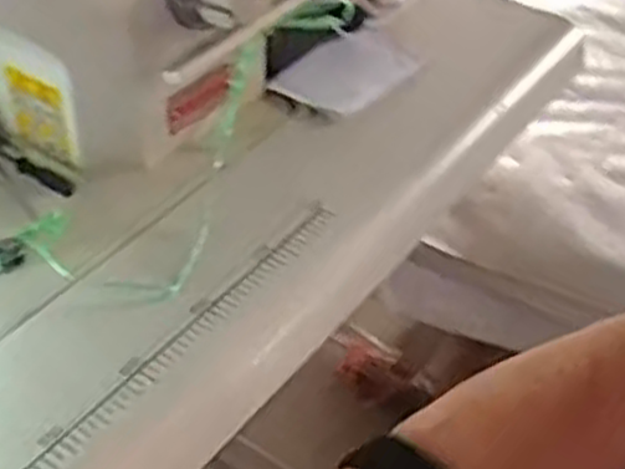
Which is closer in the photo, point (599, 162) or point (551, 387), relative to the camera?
point (551, 387)

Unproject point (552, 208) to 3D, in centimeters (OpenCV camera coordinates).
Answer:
(20.2, -2.2, 79.1)

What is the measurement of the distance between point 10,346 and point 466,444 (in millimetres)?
229

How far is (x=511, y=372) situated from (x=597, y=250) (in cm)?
43.2

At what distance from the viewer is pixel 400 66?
2.118ft

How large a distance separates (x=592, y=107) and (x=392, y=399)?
0.525 meters

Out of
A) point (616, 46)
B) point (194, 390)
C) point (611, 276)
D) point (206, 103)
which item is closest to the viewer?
point (194, 390)

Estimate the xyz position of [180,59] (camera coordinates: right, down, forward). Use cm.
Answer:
(-7.4, -9.8, 52.5)

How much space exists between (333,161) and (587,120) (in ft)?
1.267

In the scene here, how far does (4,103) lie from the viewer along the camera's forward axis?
546 millimetres

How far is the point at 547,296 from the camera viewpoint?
75.5 centimetres

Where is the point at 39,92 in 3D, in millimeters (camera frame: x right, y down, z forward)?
(-151, -78, 519)

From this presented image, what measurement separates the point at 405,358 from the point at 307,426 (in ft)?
0.612

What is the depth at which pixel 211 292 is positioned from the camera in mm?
491

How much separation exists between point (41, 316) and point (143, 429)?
8.3 centimetres

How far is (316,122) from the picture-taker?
59.2 cm

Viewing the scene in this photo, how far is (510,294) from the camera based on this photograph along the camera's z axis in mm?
771

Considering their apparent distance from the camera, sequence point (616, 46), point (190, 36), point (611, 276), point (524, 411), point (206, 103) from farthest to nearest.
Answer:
point (616, 46) > point (611, 276) > point (206, 103) > point (190, 36) > point (524, 411)

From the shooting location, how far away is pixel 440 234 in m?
0.781

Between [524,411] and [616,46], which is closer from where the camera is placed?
[524,411]

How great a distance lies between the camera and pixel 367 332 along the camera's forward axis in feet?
4.558

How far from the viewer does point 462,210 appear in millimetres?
783
